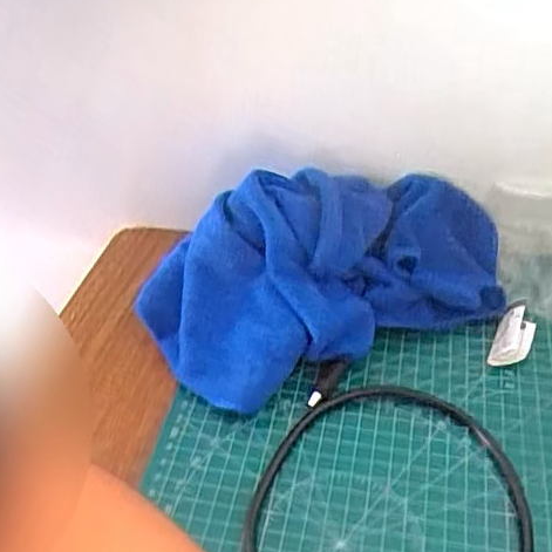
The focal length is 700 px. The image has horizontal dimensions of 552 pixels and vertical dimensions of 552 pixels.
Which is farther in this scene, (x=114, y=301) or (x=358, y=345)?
(x=114, y=301)

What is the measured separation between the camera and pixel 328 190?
0.464 meters

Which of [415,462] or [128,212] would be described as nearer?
[415,462]

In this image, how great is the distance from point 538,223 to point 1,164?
48.1cm

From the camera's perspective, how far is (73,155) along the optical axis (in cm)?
62.3

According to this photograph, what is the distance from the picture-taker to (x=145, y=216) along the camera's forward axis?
0.648 meters

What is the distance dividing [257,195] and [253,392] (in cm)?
12.4

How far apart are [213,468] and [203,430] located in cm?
2.8

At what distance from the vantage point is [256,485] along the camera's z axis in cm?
39.5

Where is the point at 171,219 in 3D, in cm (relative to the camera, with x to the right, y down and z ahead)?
(-9.6, -5.2, 64.5)

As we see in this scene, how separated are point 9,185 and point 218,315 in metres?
0.331

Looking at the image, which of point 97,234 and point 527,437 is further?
point 97,234

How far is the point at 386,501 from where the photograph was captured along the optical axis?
0.378 meters

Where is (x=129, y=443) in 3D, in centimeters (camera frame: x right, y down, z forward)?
(-8.8, 10.0, 42.1)

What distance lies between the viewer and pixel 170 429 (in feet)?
1.388

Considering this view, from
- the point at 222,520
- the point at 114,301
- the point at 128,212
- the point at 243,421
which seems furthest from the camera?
the point at 128,212

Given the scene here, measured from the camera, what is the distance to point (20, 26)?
0.571m

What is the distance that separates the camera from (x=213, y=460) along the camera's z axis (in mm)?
407

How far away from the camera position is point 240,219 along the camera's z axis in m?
0.450

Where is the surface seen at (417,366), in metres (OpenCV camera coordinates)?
(0.090, 0.057, 0.452)

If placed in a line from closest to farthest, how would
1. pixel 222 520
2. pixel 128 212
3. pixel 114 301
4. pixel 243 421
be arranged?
pixel 222 520, pixel 243 421, pixel 114 301, pixel 128 212

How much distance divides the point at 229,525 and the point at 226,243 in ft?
0.566

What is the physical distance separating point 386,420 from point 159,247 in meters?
0.242
